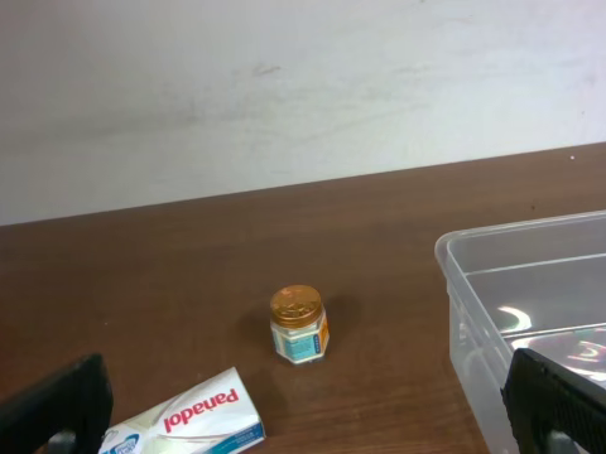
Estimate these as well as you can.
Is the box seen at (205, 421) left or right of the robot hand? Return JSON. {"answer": "left"}
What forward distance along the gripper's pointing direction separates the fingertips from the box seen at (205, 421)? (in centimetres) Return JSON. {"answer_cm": 10.8}
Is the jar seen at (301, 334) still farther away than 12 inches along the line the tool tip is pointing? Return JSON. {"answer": false}
